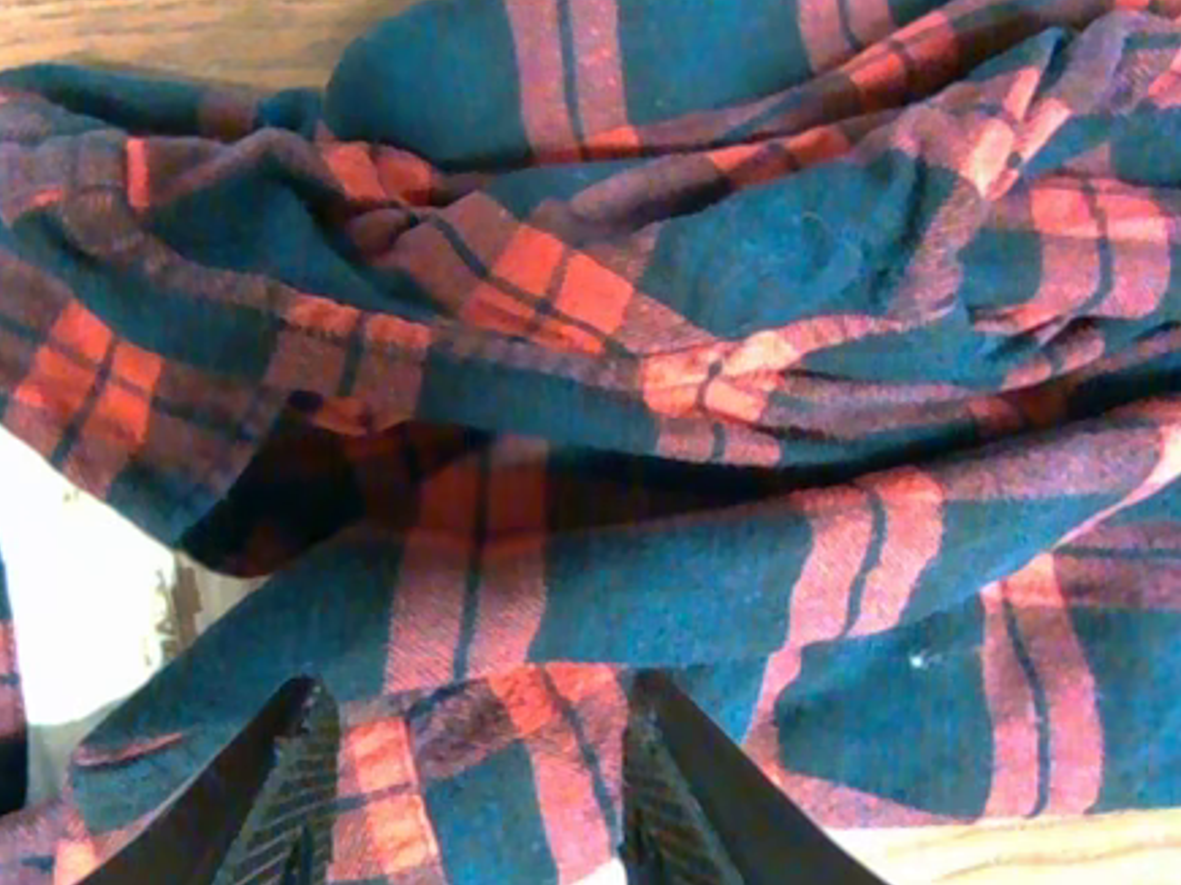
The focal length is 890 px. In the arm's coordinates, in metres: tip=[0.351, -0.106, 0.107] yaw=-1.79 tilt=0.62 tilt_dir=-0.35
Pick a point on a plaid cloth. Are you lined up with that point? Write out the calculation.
Plaid cloth: at (715, 337)
Going straight down, the gripper lands at: (419, 651)
Offset right in the picture ≈ 0.060 m
Offset up in the picture ≈ 0.063 m
Picture right, in the arm's axes = (cos(yaw), sin(yaw)) = (cos(-1.79), sin(-1.79)) = (-0.217, -0.976)
Picture up, in the arm's axes = (-sin(yaw), cos(yaw)) = (0.976, -0.217)
Move = offset right × picture right + offset up × picture up = 0.060 × (-0.217, -0.976) + 0.063 × (0.976, -0.217) = (0.048, -0.072) m
Goal = tip + move = (0.351, -0.106) + (0.048, -0.072) = (0.399, -0.178) m
Length of the move = √(0.048² + (-0.072)²) = 0.087 m
Lined up (within 0.02 m)? 0.087 ≥ 0.02, so no
